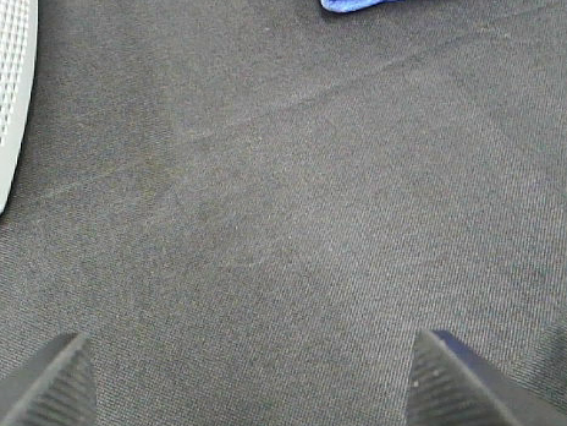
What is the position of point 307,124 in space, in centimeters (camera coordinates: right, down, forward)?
(1.8, -6.6, 44.8)

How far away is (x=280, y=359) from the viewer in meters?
0.354

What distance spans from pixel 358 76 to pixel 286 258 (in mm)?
168

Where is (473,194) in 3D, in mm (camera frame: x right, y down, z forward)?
(126, -13, 411)

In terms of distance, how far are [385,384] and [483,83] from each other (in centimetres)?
24.4

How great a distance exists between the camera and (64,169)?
0.433m

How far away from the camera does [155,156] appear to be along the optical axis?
43.7 cm

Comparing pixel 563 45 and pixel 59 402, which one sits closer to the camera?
pixel 59 402

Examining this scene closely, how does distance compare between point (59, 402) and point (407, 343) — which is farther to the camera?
point (407, 343)

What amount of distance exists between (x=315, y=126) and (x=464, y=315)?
17.0cm

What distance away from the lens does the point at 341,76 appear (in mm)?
472

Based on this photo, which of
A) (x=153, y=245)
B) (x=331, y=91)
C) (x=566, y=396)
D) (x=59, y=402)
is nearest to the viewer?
(x=59, y=402)

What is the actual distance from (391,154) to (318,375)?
0.548 feet

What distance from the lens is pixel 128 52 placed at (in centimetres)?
49.6

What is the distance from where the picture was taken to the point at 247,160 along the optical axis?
0.432m

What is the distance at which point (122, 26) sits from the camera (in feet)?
1.682

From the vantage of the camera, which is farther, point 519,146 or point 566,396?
point 519,146

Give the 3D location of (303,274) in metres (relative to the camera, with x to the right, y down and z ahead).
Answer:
(0.013, 0.039, 0.383)

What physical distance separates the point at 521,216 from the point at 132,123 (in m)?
0.282

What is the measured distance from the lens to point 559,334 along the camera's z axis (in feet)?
1.176

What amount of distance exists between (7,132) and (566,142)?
38.7cm

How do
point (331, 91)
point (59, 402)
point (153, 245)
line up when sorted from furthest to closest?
point (331, 91) → point (153, 245) → point (59, 402)

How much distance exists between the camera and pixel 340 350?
1.167ft
